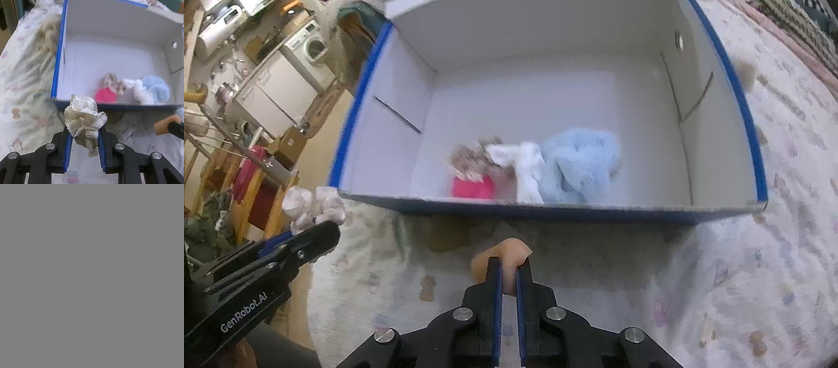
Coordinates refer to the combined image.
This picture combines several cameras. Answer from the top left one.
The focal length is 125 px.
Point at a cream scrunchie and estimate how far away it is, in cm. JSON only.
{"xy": [84, 116], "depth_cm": 9.6}
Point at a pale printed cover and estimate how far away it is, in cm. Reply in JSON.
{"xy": [21, 82], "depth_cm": 27.4}
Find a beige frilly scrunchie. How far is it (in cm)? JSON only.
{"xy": [114, 83], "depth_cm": 24.5}
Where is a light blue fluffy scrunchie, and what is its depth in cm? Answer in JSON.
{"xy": [156, 88], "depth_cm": 22.4}
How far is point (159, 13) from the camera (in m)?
0.234
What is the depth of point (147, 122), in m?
0.259
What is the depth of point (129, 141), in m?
0.232
